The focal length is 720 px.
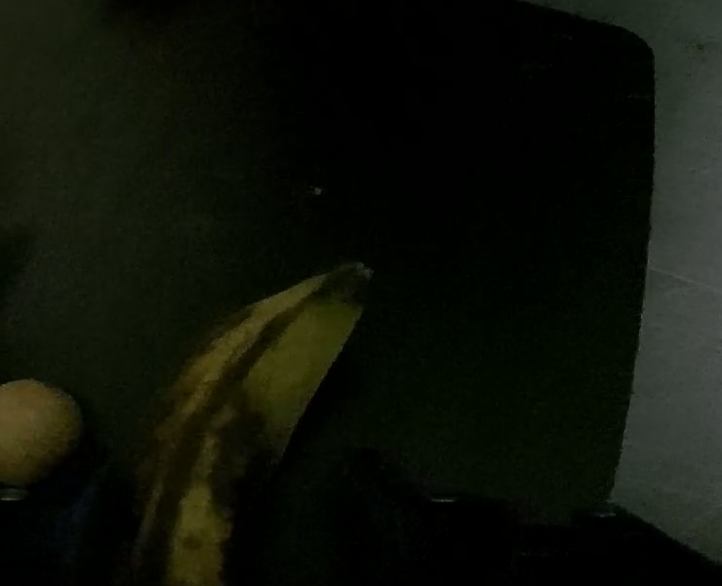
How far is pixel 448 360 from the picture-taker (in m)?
0.20

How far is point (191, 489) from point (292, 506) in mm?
43

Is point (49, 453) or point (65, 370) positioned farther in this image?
point (65, 370)

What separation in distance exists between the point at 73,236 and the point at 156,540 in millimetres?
122

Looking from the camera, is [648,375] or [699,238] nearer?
[699,238]

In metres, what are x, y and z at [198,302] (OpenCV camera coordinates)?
(-0.047, 0.003, 0.207)

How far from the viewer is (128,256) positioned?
0.21 metres

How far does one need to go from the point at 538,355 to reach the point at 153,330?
0.11m

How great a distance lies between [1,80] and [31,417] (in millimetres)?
166

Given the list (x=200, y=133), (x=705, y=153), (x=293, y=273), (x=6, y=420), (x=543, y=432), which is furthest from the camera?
(x=705, y=153)

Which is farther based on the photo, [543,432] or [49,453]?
[543,432]

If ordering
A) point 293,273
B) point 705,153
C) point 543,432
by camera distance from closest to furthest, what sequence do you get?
point 543,432 → point 293,273 → point 705,153

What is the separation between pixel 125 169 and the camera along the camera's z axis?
233mm

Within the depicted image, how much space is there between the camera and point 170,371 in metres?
0.20

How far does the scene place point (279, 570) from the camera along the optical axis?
168mm

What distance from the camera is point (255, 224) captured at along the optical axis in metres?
0.22

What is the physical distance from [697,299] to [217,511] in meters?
0.37

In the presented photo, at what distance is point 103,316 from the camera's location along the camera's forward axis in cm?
20.3

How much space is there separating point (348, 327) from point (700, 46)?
222 millimetres

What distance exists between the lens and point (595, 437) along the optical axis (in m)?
0.19

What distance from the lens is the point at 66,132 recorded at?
9.54 inches

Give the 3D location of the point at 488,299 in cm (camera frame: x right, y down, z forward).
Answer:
(3.7, 0.2, 21.1)

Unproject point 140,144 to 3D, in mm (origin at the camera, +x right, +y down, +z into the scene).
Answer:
(-74, -51, 239)
